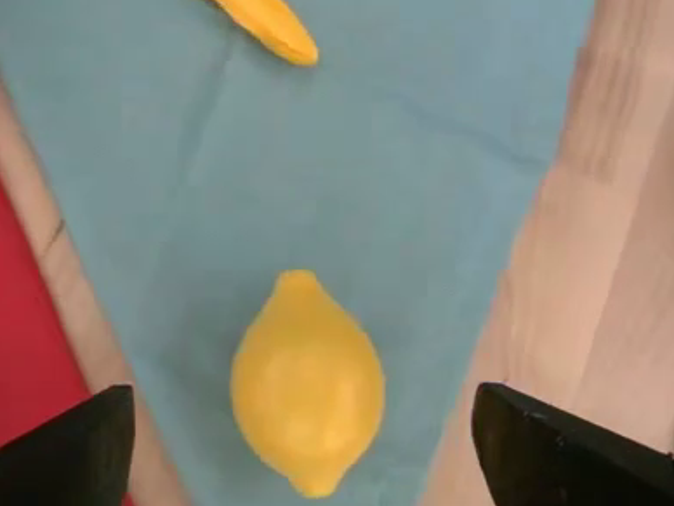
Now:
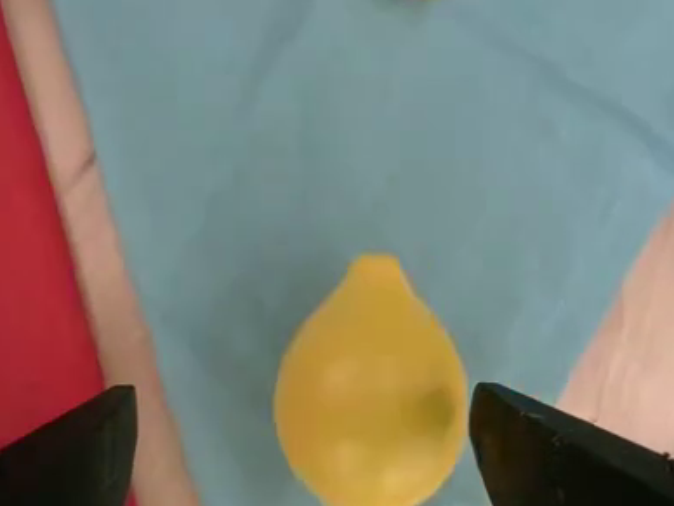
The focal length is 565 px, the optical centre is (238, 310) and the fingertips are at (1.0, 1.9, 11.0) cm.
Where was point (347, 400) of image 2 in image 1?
[287, 386]
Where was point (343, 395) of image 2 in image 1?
[284, 383]
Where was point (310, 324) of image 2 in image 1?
[251, 330]
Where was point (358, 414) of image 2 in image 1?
[296, 396]
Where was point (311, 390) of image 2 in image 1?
[259, 381]
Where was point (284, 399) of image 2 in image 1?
[238, 391]
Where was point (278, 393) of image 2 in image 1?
[233, 388]
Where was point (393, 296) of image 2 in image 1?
[313, 301]
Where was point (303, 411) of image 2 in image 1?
[253, 399]
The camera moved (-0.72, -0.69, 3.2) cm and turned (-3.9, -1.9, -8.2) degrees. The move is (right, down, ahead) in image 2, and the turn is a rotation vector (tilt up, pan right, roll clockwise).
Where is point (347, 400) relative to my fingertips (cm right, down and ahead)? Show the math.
Match in image 1: (287, 386)
Lens distortion: small
Without the rotation = (287, 386) rotated by (3.9, 1.9, 8.2) degrees = (297, 355)
Parallax in x = 297 - 347 = -50 px
Pixels from centre = 297 - 238 = 59 px
Depth = (focal length × move right - pixels from centre × move ahead) / parallax = (565 × (-0.72) - 59 × 3.2) / (-50) = (-406.8 - 188.8) / (-50) = -595.6 / (-50) = 11.9 cm
Right of the camera = (x - centre x) × depth / focal length = (347 - 238) × 11.9 / 565 = 2.3 cm
Down from the camera = (y - centre y) × depth / focal length = (400 - 310) × 11.9 / 565 = 1.9 cm
From the fingertips = (right, down, depth) - fingertips = (2.3, 1.9, 11.9) - (1.0, 1.9, 11.0) = (1.3, 0.0, 0.9) cm
Between the fingers? maybe
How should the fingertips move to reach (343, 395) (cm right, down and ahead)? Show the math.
Match in image 1: (284, 383)
Lens distortion: small
Without the rotation = (284, 383) rotated by (3.9, 1.9, 8.2) degrees = (294, 352)
Parallax in x = 294 - 343 = -49 px
Pixels from centre = 294 - 238 = 56 px
Depth = (focal length × move right - pixels from centre × move ahead) / parallax = (565 × (-0.72) - 56 × 3.2) / (-49) = (-406.8 - 179.2) / (-49) = -586 / (-49) = 12.0 cm
Right of the camera = (x - centre x) × depth / focal length = (343 - 238) × 12.0 / 565 = 2.2 cm
Down from the camera = (y - centre y) × depth / focal length = (395 - 310) × 12.0 / 565 = 1.8 cm
From the fingertips = (right, down, depth) - fingertips = (2.2, 1.8, 12.0) - (1.0, 1.9, 11.0) = (1.2, -0.1, 1.0) cm
Between the fingers? maybe
